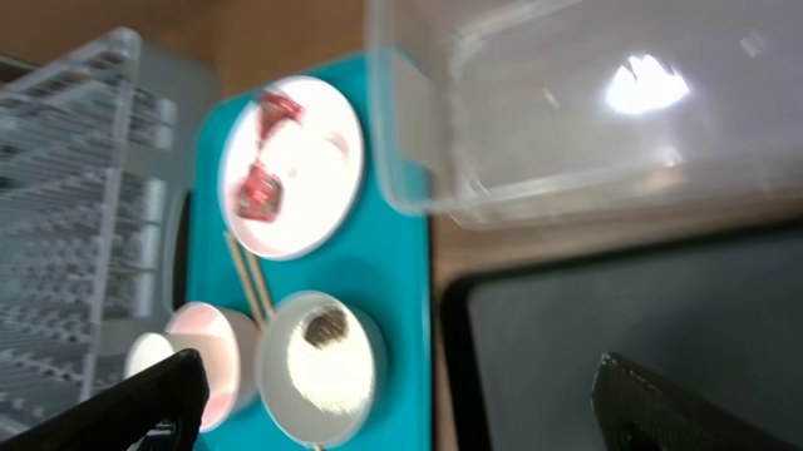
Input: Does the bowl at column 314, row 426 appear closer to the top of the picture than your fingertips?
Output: no
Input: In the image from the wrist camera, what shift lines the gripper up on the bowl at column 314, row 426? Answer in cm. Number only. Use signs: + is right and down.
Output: [-7.2, 22.6]
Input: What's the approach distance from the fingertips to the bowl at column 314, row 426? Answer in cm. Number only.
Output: 16.7
